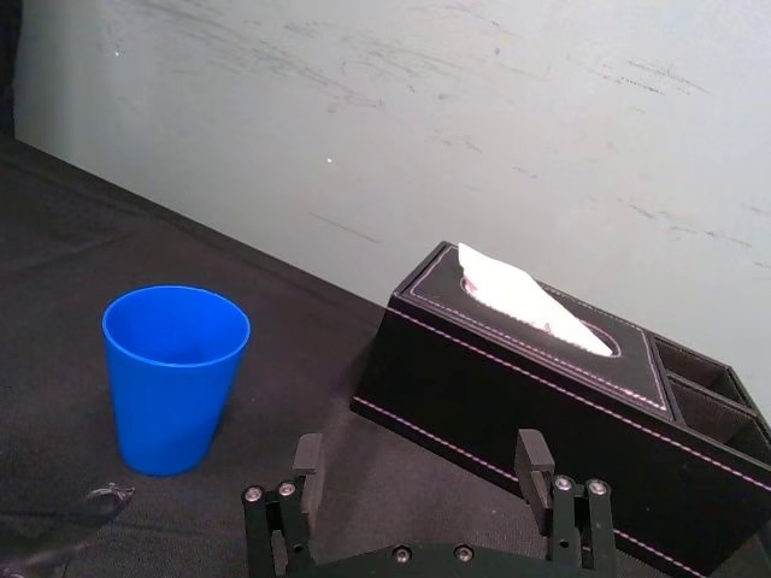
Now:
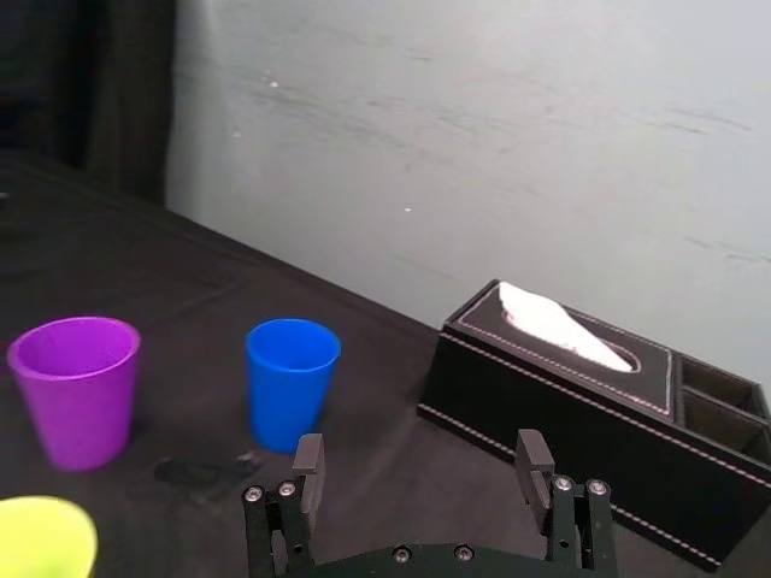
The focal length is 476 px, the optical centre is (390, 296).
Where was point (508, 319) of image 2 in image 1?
[469, 290]
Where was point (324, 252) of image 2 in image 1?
[229, 206]
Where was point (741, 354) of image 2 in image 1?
[672, 329]
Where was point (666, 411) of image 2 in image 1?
[663, 406]
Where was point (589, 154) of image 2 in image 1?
[538, 107]
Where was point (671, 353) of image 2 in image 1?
[644, 332]
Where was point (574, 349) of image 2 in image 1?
[548, 329]
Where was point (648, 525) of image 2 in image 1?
[629, 537]
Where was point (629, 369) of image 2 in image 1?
[610, 353]
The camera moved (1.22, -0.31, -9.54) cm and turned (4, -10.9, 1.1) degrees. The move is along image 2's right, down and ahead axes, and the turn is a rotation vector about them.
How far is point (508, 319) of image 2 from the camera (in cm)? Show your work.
Same point in image 1: (469, 290)
Lens distortion: small
With the camera's turn undone = (469, 290) rotated by (-4, 10.9, -1.1) degrees = (567, 321)
Disparity in x = 567 - 508 = 59 px
Pixels from centre = 567 - 390 = 177 px
Depth = (focal length * move right - pixels from centre * move ahead) / disparity = (476 * 1.22 - 177 * (-9.54)) / 59 = (580.72 - (-1688.58)) / 59 = 2269.3 / 59 = 38.5 cm
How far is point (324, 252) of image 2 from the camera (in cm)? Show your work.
Same point in image 1: (229, 206)
Lens distortion: small
With the camera's turn undone = (229, 206) rotated by (-4, 10.9, -1.1) degrees = (325, 245)
Disparity in y = 245 - 252 = -7 px, too small to triangulate
Depth by eye: about 92.1 cm
